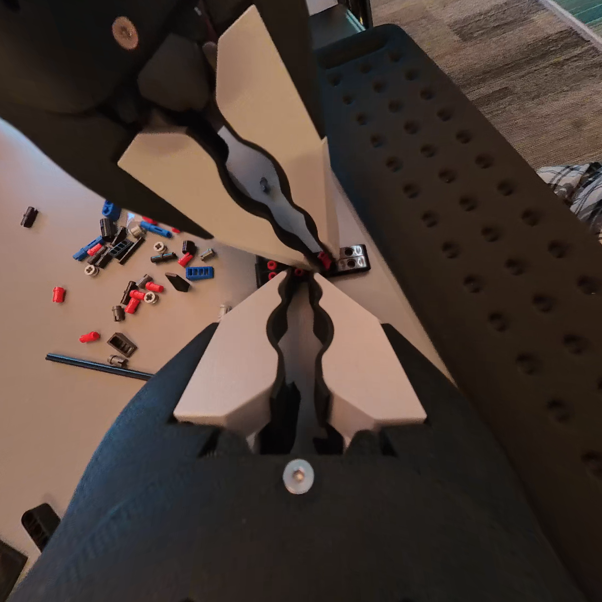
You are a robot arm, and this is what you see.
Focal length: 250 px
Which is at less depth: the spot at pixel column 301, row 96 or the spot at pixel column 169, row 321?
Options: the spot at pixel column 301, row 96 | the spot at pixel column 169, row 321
the spot at pixel column 301, row 96
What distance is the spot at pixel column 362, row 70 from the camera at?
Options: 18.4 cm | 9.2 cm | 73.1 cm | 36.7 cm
18.4 cm
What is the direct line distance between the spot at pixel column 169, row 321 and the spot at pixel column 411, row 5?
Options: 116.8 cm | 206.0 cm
206.0 cm
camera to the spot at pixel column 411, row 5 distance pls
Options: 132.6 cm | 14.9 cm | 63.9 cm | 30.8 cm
132.6 cm
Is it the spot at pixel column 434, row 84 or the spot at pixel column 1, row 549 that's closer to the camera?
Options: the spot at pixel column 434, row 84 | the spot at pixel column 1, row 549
the spot at pixel column 1, row 549
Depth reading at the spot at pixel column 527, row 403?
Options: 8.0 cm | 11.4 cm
11.4 cm
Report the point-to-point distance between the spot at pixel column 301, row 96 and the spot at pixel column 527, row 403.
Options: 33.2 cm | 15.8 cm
15.8 cm
